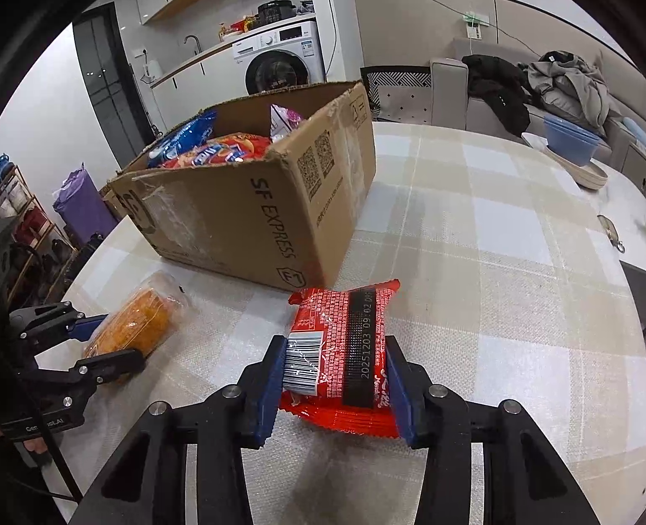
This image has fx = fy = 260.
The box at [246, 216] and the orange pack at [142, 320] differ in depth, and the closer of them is the box.
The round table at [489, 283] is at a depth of 0.151 m.
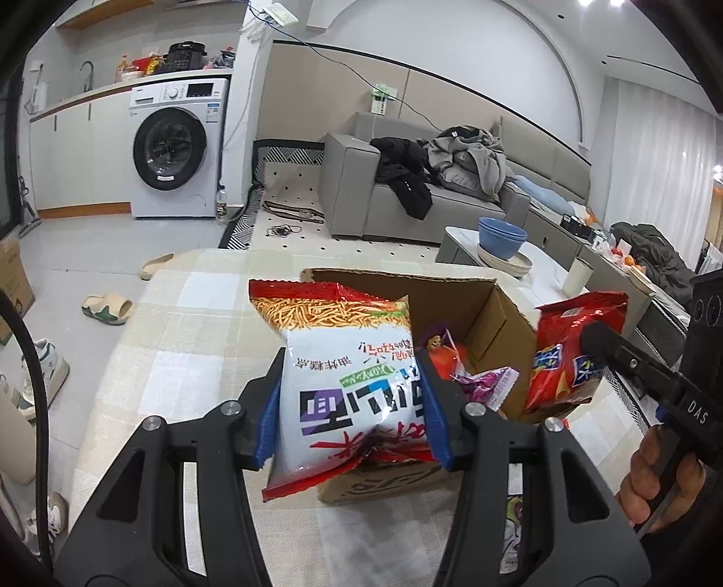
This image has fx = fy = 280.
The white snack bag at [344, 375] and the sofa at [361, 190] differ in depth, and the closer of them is the white snack bag.
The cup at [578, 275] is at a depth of 0.916 m.
